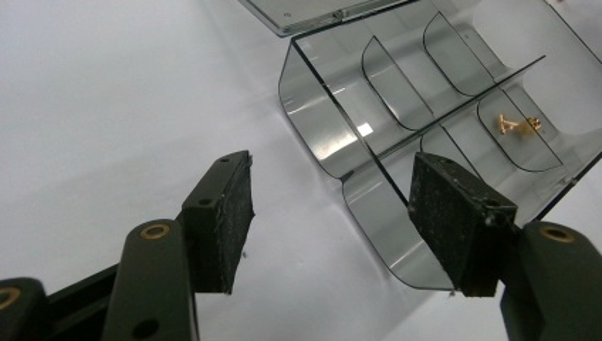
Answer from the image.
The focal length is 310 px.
- Range to the box at (369, 213)? Reply in plain English.
- Roughly 0.141 metres from the viewpoint.
- What's the range from the camera to the point at (521, 100)? Reply in plain English.
- The depth is 0.225 metres.
- What's the 3D distance the box at (369, 213) to the point at (186, 95)? Reply in plain English.
- I'd say 0.109 metres.
- Compute the depth of the point at (186, 95) in camera coordinates. Reply in plain English.
- 0.158 metres, roughly.
- Tell me the distance from the viewpoint to the point at (364, 218). Reply in plain English.
- The camera is 0.148 metres from the point at (364, 218).
- Please compare the point at (71, 233) and the point at (432, 14) and say which is nearer to the camera. Reply in plain English.
- The point at (71, 233), I think.
